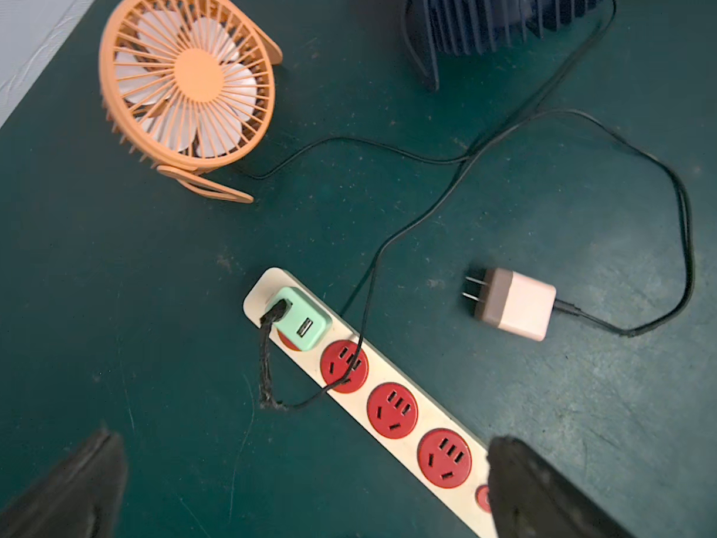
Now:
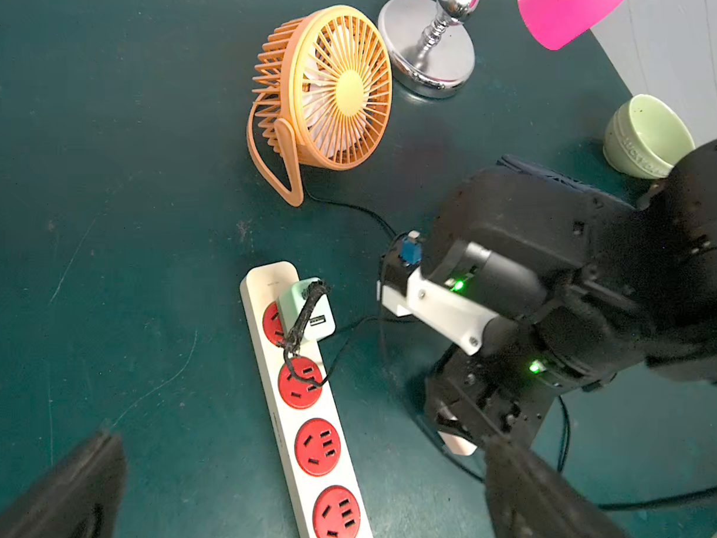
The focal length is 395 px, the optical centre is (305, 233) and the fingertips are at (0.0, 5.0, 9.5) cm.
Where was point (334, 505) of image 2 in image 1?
[435, 450]
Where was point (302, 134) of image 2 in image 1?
[181, 162]
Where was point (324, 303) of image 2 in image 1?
[299, 310]
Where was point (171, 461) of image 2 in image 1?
[289, 485]
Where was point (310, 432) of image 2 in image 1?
[378, 403]
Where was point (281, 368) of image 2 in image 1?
[321, 366]
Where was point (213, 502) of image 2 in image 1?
[340, 497]
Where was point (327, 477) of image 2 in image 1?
[415, 431]
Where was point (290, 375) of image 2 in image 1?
[331, 368]
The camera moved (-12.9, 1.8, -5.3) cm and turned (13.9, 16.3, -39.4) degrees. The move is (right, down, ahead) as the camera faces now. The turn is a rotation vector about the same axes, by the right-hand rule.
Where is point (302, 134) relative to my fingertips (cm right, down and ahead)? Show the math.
Match in image 1: (181, 162)
Lens distortion: small
Corrected for the turn = (181, 162) rotated by (-13.9, -16.3, 39.4) degrees = (110, 143)
Disparity in x = 110 - 302 = -192 px
Pixels from centre = 110 - 305 = -195 px
Depth = (focal length * move right - pixels from centre * move ahead) / disparity = (395 * (-12.9) - (-195) * (-5.3)) / (-192) = (-5095.5 - 1033.5) / (-192) = -6129 / (-192) = 31.9 cm
Right of the camera ≈ -0.3 cm
Down from the camera ≈ -7.5 cm
From the fingertips = (right, down, depth) - fingertips = (-0.3, -7.5, 31.9) - (0.0, 5.0, 9.5) = (-0.3, -12.5, 22.4) cm
Between the fingers? no
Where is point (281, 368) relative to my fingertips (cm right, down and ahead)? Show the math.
Match in image 1: (321, 366)
Lens distortion: small
Corrected for the turn = (321, 366) rotated by (-13.9, -16.3, 39.4) degrees = (67, 424)
Disparity in x = 67 - 281 = -214 px
Pixels from centre = 67 - 305 = -238 px
Depth = (focal length * move right - pixels from centre * move ahead) / disparity = (395 * (-12.9) - (-238) * (-5.3)) / (-214) = (-5095.5 - 1261.4) / (-214) = -6356.9 / (-214) = 29.7 cm
Right of the camera ≈ -1.8 cm
Down from the camera ≈ 9.5 cm
From the fingertips = (right, down, depth) - fingertips = (-1.8, 9.5, 29.7) - (0.0, 5.0, 9.5) = (-1.8, 4.5, 20.2) cm
Between the fingers? no
